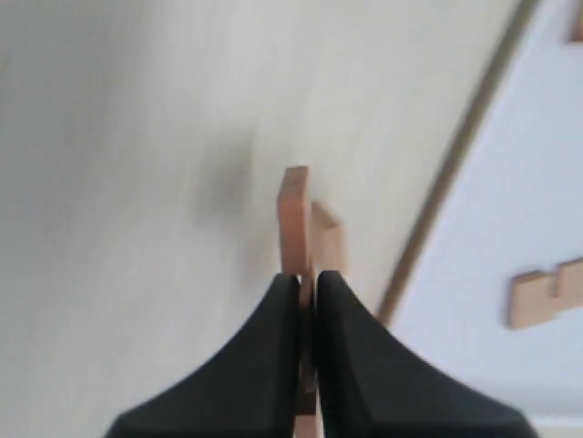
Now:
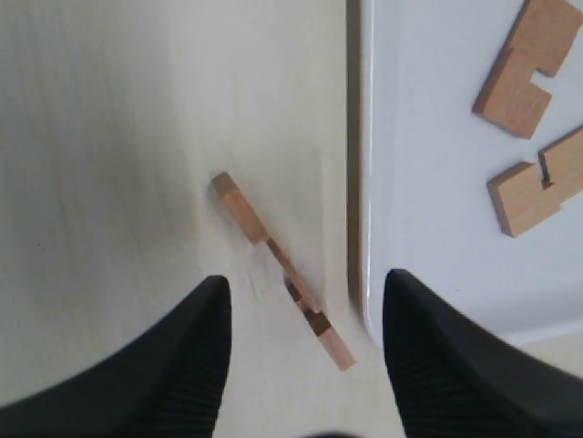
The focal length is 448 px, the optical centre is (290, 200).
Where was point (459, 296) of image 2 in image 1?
[453, 367]
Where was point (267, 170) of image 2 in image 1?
[345, 211]
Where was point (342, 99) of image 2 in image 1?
[425, 173]
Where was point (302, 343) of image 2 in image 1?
hidden
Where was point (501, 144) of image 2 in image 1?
[530, 250]
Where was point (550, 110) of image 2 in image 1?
[574, 235]
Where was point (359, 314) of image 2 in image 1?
hidden
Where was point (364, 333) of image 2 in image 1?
hidden
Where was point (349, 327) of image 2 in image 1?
hidden
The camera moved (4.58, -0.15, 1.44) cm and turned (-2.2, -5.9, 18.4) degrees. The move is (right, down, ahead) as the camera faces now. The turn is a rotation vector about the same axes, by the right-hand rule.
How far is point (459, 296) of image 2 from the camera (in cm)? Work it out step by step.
Match in image 1: (453, 367)
Lens distortion: small
Corrected for the turn = (453, 367) rotated by (2.2, 5.9, -18.4) degrees = (549, 286)
Shift in x = 549 - 459 = 90 px
Pixels from centre = 549 - 290 = 259 px
Depth = (focal length * move right - pixels from centre * move ahead) / shift = (448 * 4.58 - 259 * 1.44) / 90 = (2051.84 - 372.96) / 90 = 1678.88 / 90 = 18.7 cm
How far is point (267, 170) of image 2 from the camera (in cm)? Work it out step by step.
Match in image 1: (345, 211)
Lens distortion: small
Corrected for the turn = (345, 211) rotated by (2.2, 5.9, -18.4) degrees = (390, 168)
Shift in x = 390 - 267 = 123 px
Pixels from centre = 390 - 290 = 100 px
Depth = (focal length * move right - pixels from centre * move ahead) / shift = (448 * 4.58 - 100 * 1.44) / 123 = (2051.84 - 144) / 123 = 1907.84 / 123 = 15.5 cm
